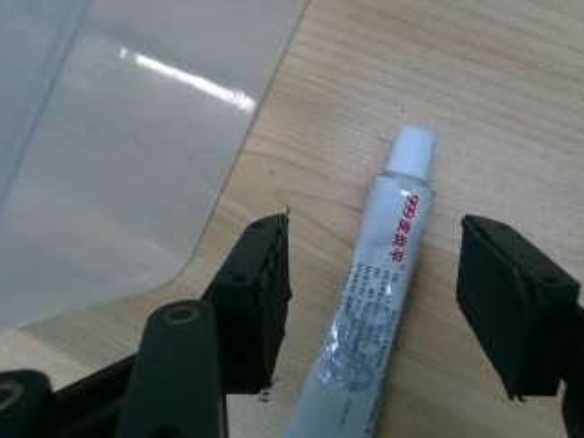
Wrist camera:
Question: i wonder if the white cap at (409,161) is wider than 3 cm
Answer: nope

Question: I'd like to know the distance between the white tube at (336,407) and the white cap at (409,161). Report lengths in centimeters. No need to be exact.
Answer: 9

